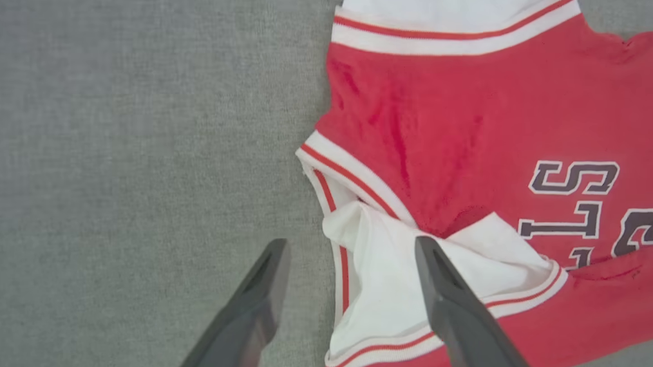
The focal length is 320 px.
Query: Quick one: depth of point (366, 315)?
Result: 6.8 inches or so.
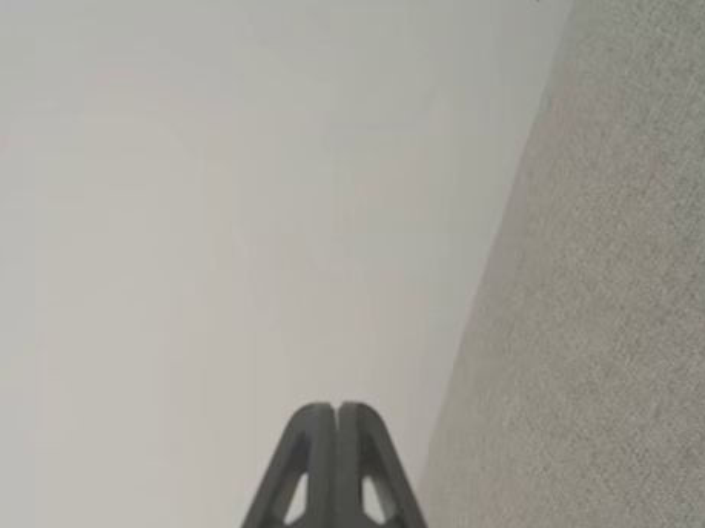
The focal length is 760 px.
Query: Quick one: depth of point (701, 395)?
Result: 8.3 inches or so.
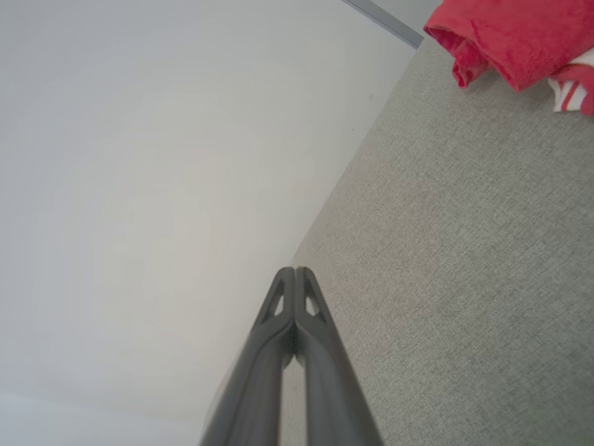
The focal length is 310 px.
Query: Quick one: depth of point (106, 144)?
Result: 20.0 inches or so.
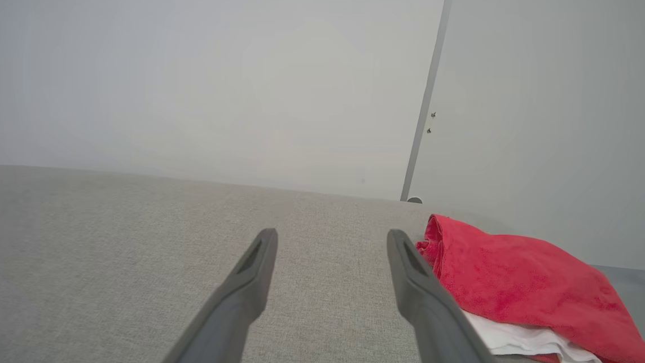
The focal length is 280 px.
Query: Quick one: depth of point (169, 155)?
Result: 26.4 inches or so.
